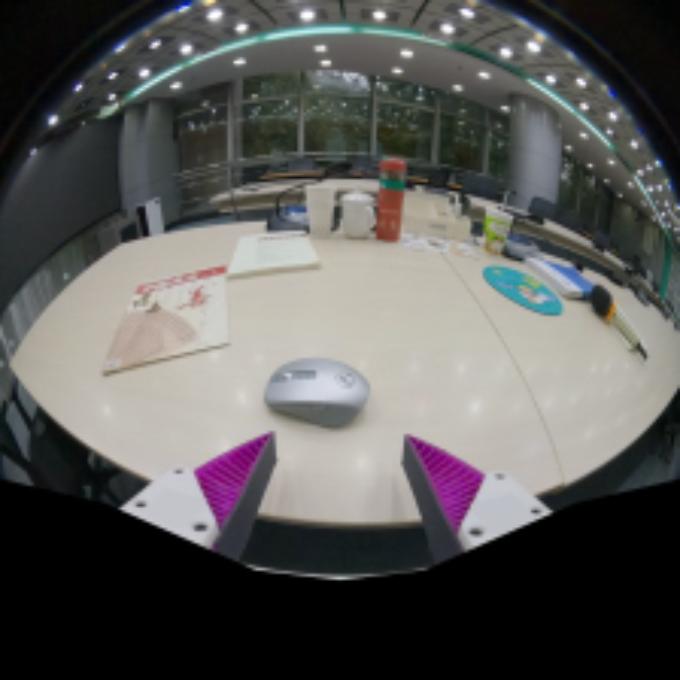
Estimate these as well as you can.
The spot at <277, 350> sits 31.5 centimetres from the camera.
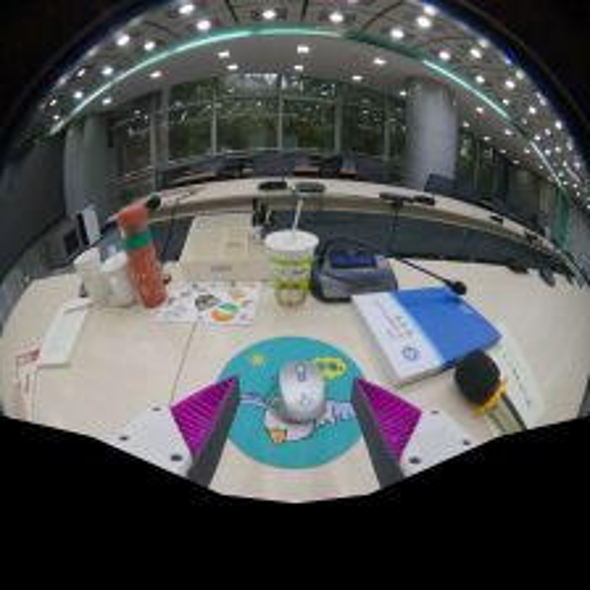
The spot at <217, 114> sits 345.2 centimetres from the camera.
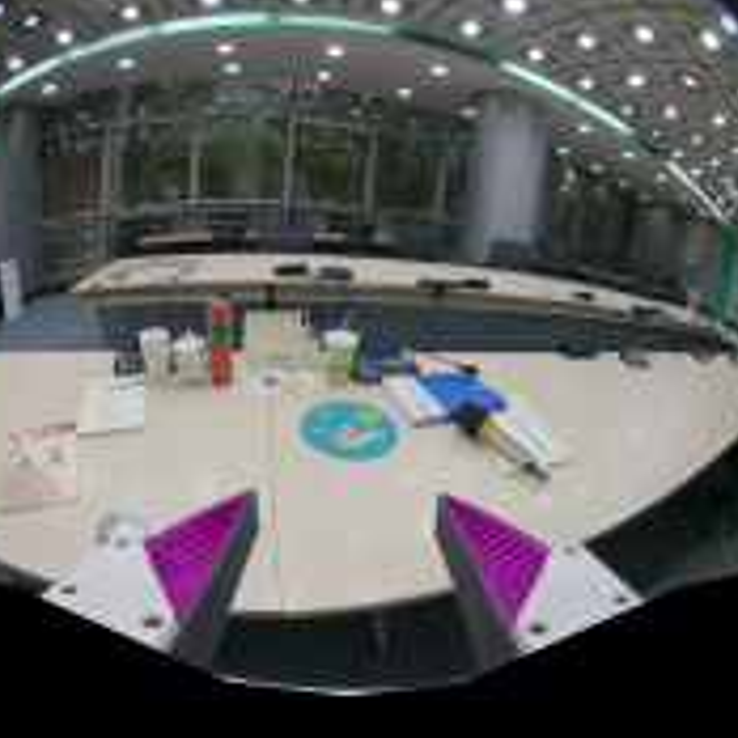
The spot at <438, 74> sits 333.7 centimetres from the camera.
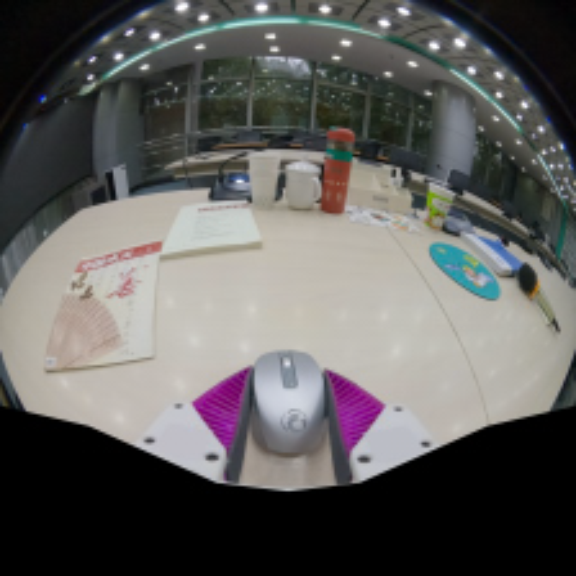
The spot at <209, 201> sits 58.7 centimetres from the camera.
